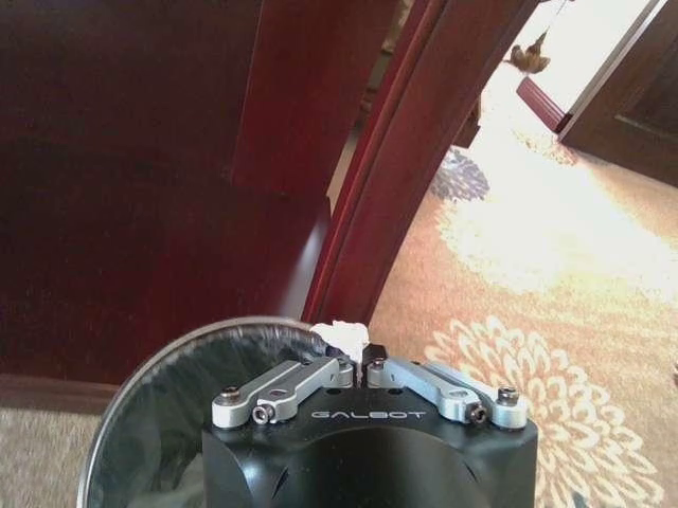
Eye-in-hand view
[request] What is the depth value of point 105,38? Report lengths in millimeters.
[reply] 581 mm
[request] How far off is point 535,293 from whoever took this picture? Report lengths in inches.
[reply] 36.0 in
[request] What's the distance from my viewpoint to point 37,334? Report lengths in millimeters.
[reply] 457 mm
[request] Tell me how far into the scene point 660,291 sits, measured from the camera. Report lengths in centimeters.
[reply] 111.2 cm
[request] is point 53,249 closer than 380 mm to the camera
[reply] No
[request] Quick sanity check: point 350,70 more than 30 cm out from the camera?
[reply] Yes
